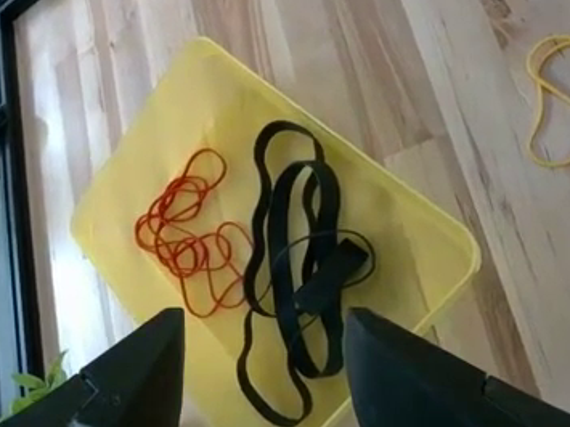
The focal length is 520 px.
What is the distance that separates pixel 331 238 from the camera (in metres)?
0.36

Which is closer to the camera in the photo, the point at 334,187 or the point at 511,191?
the point at 511,191

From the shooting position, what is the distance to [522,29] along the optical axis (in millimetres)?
341

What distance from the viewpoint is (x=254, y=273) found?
38.5 centimetres

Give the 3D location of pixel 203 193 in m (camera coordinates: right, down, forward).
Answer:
(-0.068, -0.016, 0.425)

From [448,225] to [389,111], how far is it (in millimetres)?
89

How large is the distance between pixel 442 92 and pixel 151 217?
0.25m

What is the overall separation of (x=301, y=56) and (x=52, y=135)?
28.9cm

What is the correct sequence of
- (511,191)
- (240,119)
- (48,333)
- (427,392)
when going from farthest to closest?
(48,333), (240,119), (511,191), (427,392)

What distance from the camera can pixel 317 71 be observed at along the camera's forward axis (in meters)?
0.40

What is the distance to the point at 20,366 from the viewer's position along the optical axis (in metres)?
0.47

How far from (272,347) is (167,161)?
0.18 m

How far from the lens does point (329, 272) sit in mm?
343

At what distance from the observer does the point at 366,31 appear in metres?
0.39

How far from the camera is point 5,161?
538 millimetres

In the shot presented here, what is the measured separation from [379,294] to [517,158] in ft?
0.38

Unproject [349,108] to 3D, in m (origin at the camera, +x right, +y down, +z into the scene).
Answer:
(0.045, -0.075, 0.385)

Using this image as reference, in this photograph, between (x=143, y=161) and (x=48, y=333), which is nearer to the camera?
(x=143, y=161)

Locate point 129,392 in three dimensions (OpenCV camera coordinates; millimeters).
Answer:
(-20, 24, 65)

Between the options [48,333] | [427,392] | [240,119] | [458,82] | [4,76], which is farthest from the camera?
[4,76]

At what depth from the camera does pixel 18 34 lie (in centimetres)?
59.6

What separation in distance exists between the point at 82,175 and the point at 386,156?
0.30 metres

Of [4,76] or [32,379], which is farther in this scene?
[4,76]
